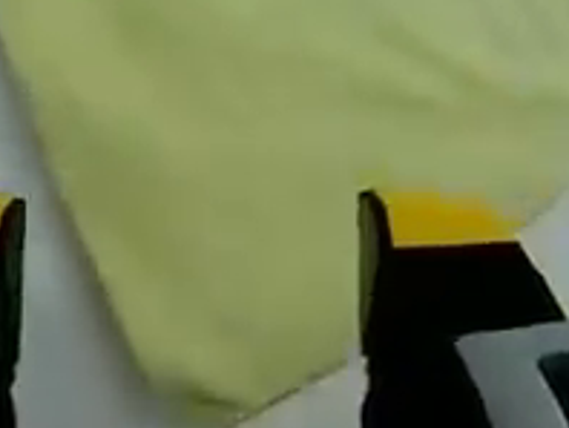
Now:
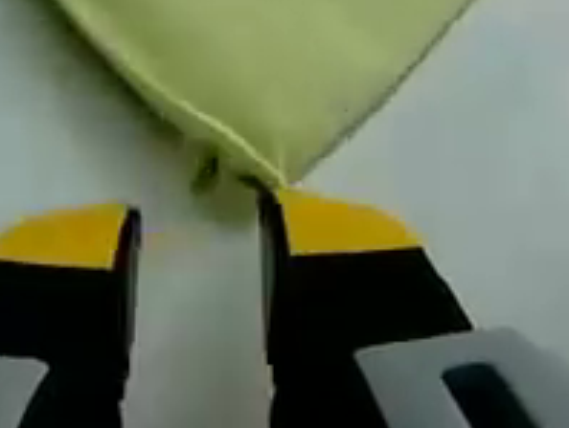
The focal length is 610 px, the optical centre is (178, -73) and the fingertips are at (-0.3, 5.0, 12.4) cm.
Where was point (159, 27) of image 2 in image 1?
[178, 278]
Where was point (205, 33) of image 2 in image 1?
[233, 286]
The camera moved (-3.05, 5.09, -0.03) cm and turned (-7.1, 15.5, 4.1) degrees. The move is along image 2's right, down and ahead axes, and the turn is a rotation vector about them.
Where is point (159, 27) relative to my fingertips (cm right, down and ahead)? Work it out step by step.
Same point in image 1: (178, 278)
Lens distortion: too large to triangulate
Depth ≈ 15.7 cm
Right of the camera = (x − centre x) × depth / focal length = (159 − 178) × 15.7 / 610 = -0.5 cm
Down from the camera = (y − centre y) × depth / focal length = (27 − (-73)) × 15.7 / 610 = 2.6 cm
Offset = (right, down, depth) − fingertips = (-0.5, 2.6, 15.7) − (-0.3, 5.0, 12.4) = (-0.2, -2.4, 3.3) cm
Between the fingers? no
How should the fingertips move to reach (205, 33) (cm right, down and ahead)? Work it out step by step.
Same point in image 1: (233, 286)
Lens distortion: too large to triangulate
Depth ≈ 16.0 cm
Right of the camera = (x − centre x) × depth / focal length = (205 − 178) × 16.0 / 610 = 0.7 cm
Down from the camera = (y − centre y) × depth / focal length = (33 − (-73)) × 16.0 / 610 = 2.8 cm
Offset = (right, down, depth) − fingertips = (0.7, 2.8, 16.0) − (-0.3, 5.0, 12.4) = (1.0, -2.2, 3.6) cm
Between the fingers? no
